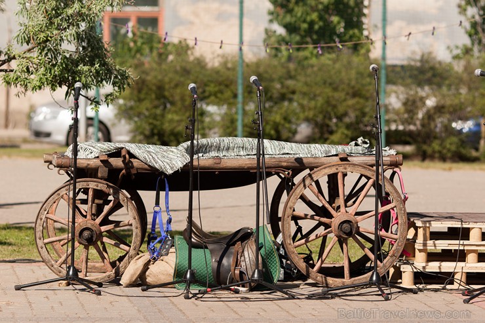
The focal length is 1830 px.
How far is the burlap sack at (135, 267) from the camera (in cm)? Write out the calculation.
Opposite edges: (147, 252), (124, 287)
Physical span parallel to the image plane ≈ 33.1 cm
Apparent span = √((147 - 124)² + (287 - 252)²) = 42 px
Depth = focal length × physical span / apparent span = 1830 × 33.1 / 42 = 1442.2 cm
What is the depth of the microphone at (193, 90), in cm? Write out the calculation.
Opposite edges: (192, 83), (194, 98)
Physical span parallel to the image plane ≈ 11.7 cm
Apparent span = √((194 - 192)² + (98 - 83)²) = 15 px
Depth = focal length × physical span / apparent span = 1830 × 11.7 / 15 = 1427.4 cm
